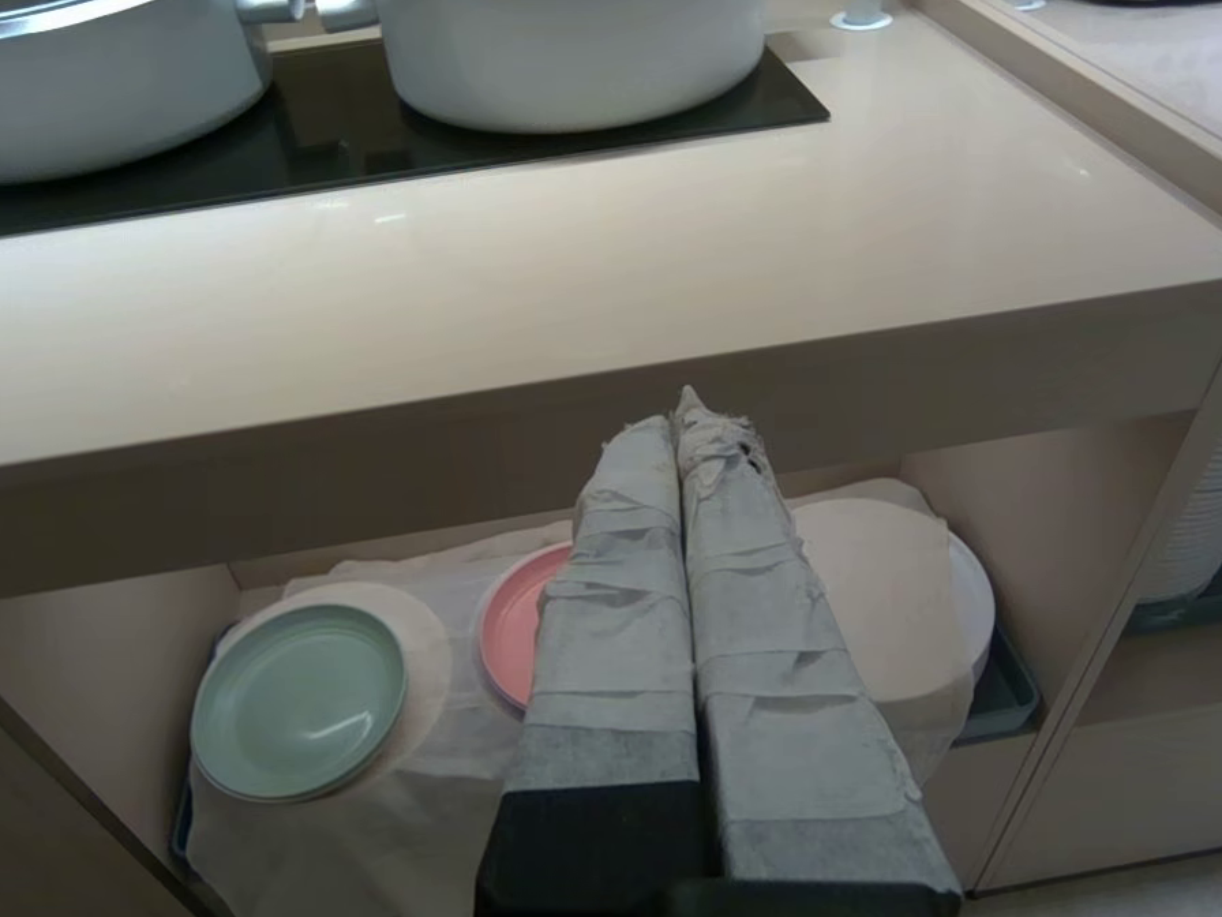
Width across the mint green plate at pixel (300, 699), please. [millimeters] Digits only.
Answer: 186
Please give distance of the mint green plate at pixel (300, 699) from the pink plate at pixel (512, 601). [millimeters] Digits only.
Answer: 209
